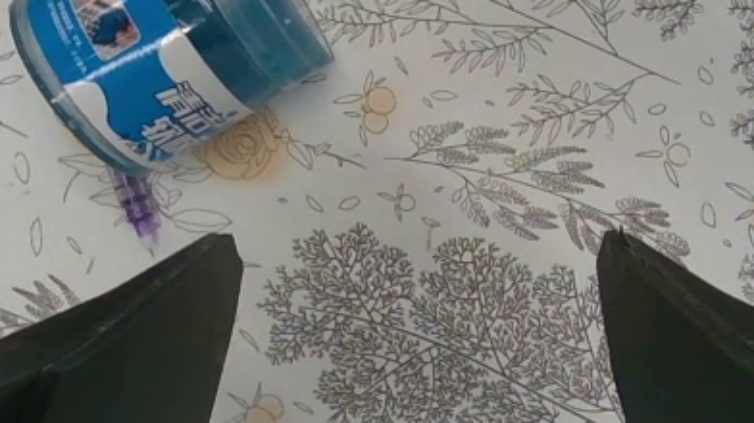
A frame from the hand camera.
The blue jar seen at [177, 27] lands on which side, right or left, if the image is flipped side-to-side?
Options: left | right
right
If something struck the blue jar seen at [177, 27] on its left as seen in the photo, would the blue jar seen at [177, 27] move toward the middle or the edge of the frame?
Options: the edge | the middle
the middle
